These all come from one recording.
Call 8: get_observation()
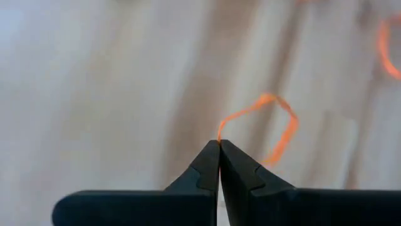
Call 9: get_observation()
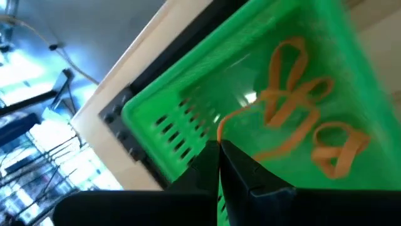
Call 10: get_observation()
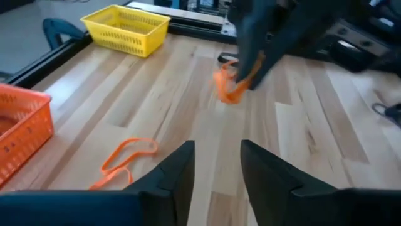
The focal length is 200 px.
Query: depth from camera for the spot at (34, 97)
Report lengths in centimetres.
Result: Somewhere near 24.3 cm.
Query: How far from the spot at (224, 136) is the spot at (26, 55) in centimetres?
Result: Estimated: 240.1 cm.
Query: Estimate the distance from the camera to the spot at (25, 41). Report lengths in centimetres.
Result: It's roughly 207.2 cm from the lens.
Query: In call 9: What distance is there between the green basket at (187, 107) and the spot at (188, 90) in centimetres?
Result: Around 1.2 cm, point to point.
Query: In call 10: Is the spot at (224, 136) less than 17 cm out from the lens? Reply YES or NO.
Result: NO
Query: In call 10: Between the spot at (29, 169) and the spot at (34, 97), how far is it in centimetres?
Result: 8.5 cm
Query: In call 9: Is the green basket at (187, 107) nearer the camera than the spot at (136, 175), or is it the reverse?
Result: The green basket at (187, 107) is closer to the camera.
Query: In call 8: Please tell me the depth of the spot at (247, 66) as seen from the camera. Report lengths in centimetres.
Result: I'd say 18.1 cm.
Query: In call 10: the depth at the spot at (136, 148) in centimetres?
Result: Roughly 27.0 cm.
